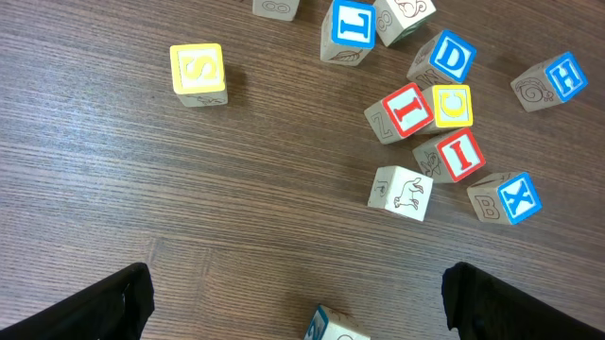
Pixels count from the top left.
Question: Jaw opening for the white animal cube at x=402, y=193? Measure in cm.
Answer: Edge to edge, the white animal cube at x=402, y=193 spans 4.0 centimetres.

